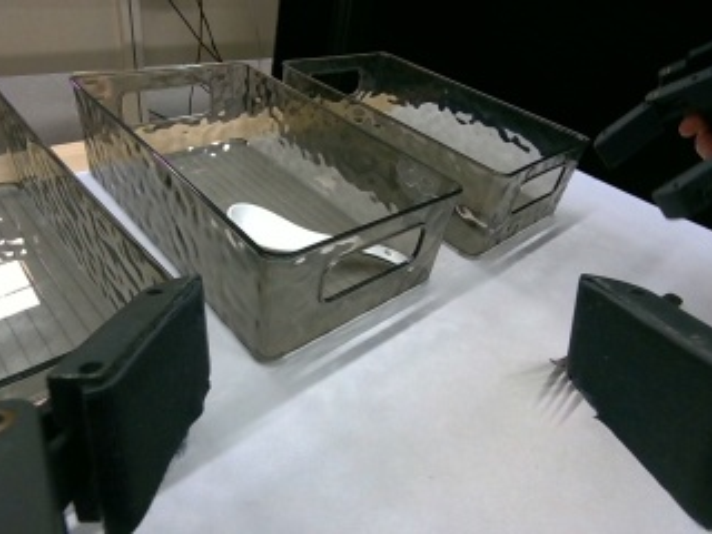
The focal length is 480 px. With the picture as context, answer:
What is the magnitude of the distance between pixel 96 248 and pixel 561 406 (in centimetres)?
27.8

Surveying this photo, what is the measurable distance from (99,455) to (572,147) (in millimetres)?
437

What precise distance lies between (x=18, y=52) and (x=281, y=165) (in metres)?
1.038

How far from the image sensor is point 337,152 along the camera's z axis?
39.4 centimetres

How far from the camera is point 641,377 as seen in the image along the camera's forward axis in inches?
3.10

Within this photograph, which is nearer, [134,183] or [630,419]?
[630,419]

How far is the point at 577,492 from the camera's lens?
240mm

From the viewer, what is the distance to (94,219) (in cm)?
24.4

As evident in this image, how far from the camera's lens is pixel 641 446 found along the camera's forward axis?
3.14 inches

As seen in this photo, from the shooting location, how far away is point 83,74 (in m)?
0.363

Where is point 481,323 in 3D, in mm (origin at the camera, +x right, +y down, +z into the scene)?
(85, 38, 328)

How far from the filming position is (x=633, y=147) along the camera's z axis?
0.330m

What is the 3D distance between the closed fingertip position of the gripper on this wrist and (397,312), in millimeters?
212

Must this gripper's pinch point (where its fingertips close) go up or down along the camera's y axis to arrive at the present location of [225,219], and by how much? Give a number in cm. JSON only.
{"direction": "up", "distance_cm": 3.1}

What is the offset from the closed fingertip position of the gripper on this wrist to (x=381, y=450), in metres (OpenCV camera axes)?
(0.004, 0.084, 0.127)

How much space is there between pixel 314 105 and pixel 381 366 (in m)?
0.226

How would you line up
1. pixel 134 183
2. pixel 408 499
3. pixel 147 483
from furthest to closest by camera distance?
pixel 134 183 → pixel 408 499 → pixel 147 483

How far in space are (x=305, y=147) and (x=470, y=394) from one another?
0.254 m

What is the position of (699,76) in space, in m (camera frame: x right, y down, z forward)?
(0.212, -0.118, 0.297)

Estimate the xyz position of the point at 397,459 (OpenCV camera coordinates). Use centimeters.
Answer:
(2.0, 9.5, 23.8)

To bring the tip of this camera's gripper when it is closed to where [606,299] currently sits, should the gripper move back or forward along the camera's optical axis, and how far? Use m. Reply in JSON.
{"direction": "back", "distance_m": 0.028}

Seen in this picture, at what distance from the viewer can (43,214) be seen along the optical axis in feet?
1.081

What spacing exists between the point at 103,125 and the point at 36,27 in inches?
41.39

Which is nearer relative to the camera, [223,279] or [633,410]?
[633,410]

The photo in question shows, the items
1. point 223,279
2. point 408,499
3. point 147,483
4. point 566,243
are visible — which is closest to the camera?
point 147,483

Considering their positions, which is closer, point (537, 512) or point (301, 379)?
point (537, 512)

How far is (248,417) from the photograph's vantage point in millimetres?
242
